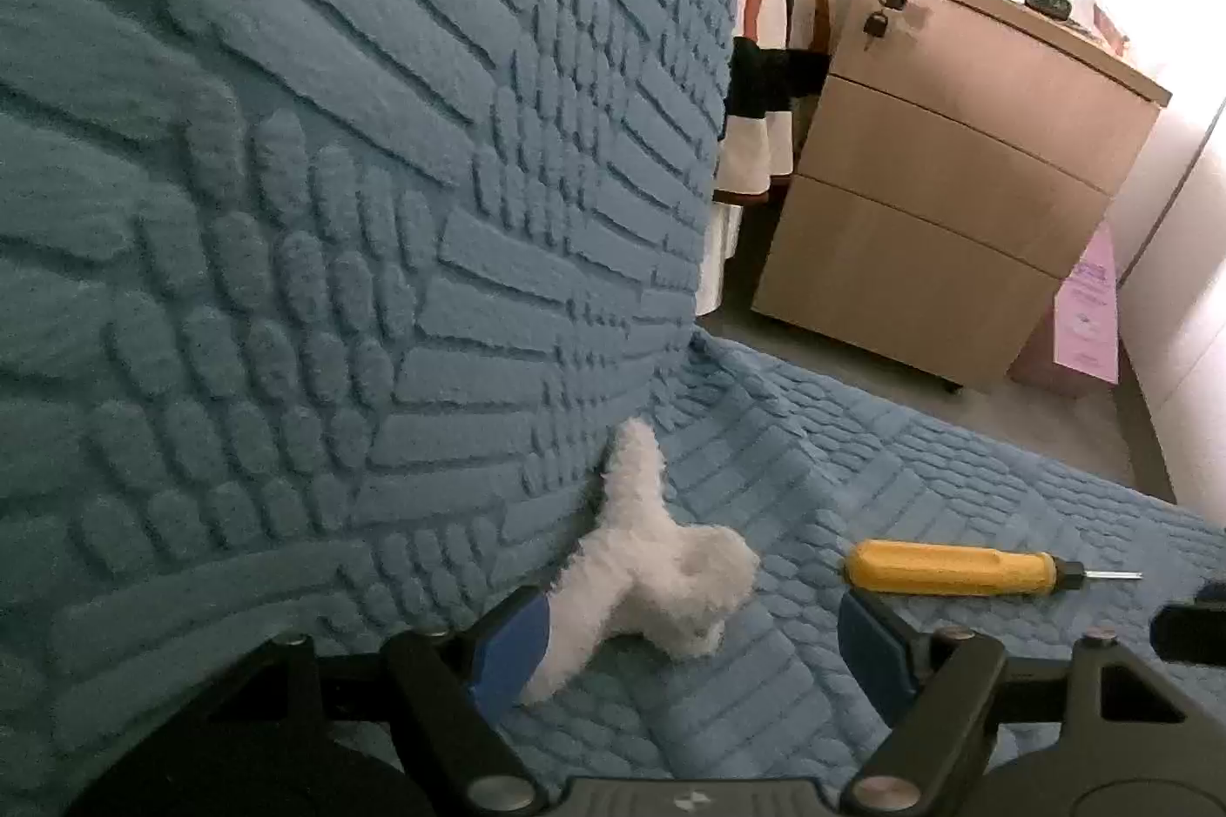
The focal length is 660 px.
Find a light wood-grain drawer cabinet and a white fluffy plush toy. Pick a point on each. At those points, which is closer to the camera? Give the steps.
Light wood-grain drawer cabinet: pixel (948, 190), depth ≈ 71.8 cm
White fluffy plush toy: pixel (654, 572), depth ≈ 19.2 cm
Comparison: 19.2 < 71.8
Closer to the camera: white fluffy plush toy
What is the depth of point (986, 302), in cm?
82.1
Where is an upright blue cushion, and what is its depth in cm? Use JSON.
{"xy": [305, 249], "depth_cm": 7.3}
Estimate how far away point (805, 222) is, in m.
0.802
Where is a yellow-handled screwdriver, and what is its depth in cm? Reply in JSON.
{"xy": [958, 567], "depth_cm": 23.9}
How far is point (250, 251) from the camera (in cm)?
6.3
